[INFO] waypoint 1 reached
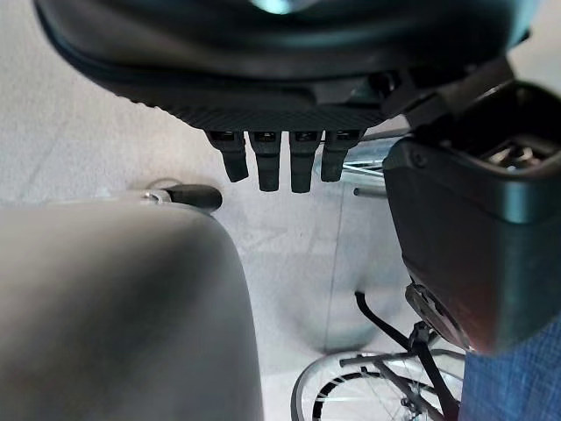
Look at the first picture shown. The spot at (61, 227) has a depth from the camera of 4.4 in.
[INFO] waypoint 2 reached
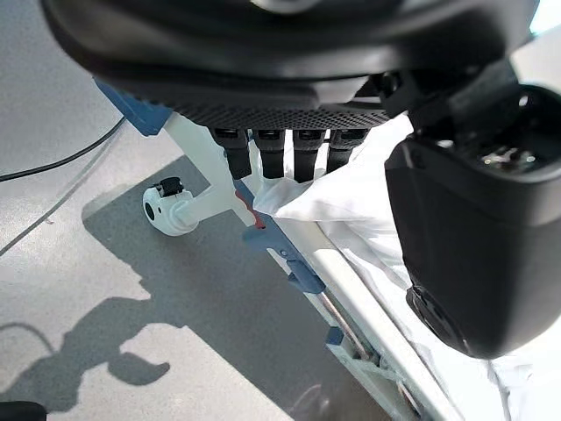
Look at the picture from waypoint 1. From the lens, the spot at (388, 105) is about 2.4 in away.
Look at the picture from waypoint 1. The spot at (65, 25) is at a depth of 1.8 in.
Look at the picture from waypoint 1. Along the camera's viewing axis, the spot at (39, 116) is 18.6 in out.
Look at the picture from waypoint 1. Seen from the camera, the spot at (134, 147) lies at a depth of 20.5 in.
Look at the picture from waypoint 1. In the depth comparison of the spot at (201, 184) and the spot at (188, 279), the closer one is the spot at (188, 279).
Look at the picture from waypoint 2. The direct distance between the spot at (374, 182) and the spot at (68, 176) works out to 22.9 in.
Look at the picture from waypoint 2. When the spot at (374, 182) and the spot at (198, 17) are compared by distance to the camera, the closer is the spot at (198, 17).
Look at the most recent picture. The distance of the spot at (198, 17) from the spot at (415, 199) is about 2.3 in.
